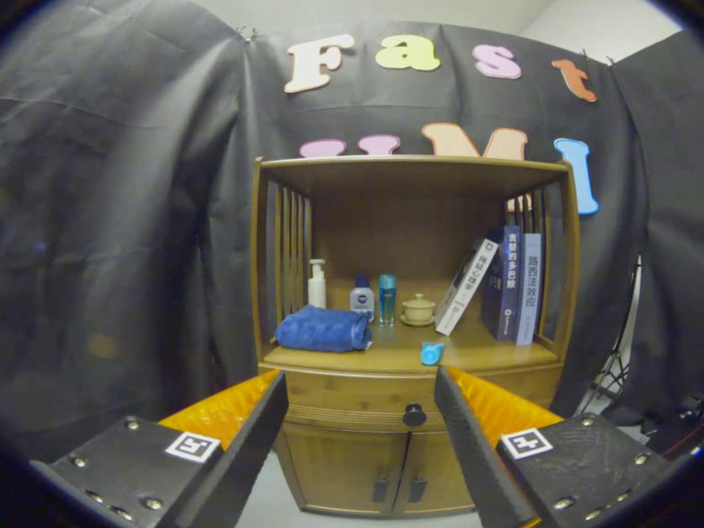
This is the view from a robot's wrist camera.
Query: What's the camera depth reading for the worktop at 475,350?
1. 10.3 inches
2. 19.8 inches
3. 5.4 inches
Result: 2
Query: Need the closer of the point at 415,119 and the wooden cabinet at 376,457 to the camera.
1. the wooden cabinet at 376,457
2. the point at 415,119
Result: 1
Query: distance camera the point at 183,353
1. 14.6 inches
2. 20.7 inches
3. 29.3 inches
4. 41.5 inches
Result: 3
